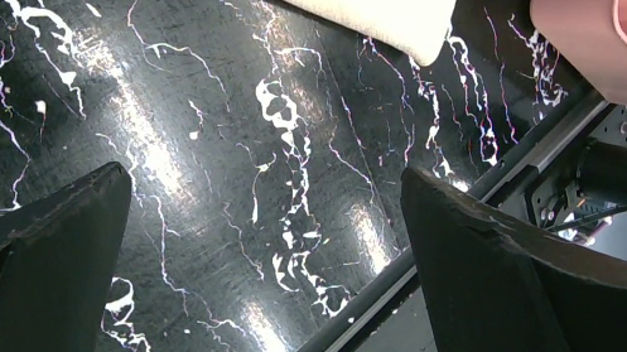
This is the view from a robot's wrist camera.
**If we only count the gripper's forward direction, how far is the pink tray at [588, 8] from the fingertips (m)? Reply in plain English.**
It's 0.258m.

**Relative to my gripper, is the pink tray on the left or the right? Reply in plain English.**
Right.

